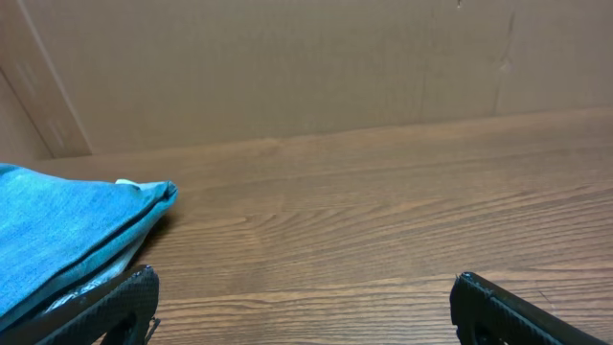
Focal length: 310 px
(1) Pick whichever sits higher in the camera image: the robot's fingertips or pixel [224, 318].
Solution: the robot's fingertips
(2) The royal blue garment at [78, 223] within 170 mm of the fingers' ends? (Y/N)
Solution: N
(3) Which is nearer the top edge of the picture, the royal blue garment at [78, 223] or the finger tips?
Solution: the royal blue garment at [78, 223]
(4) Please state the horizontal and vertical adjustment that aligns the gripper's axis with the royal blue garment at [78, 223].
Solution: left by 244 mm, down by 120 mm
